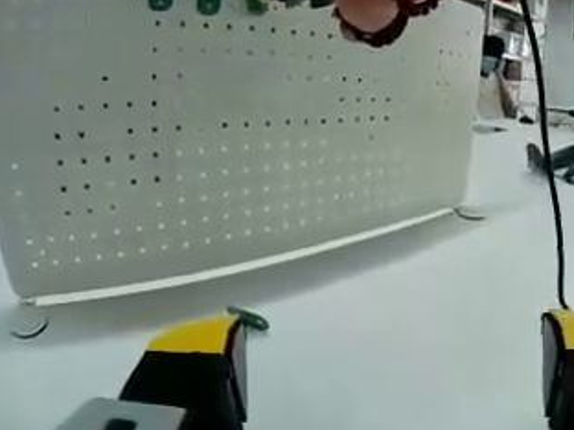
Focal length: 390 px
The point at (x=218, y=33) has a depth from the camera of 0.365 m.
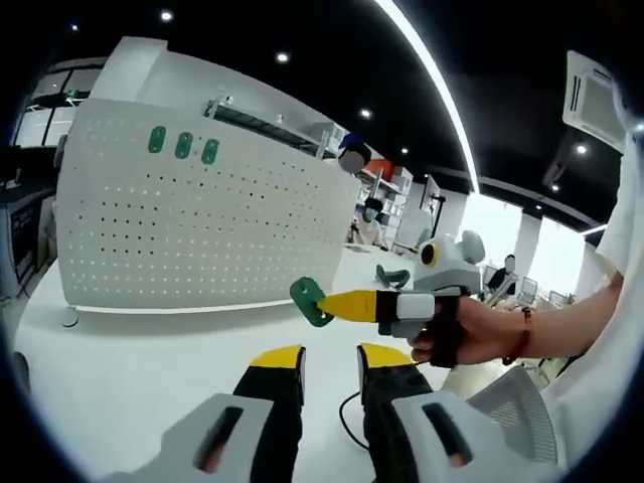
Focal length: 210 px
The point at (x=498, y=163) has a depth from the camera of 3.010 m.
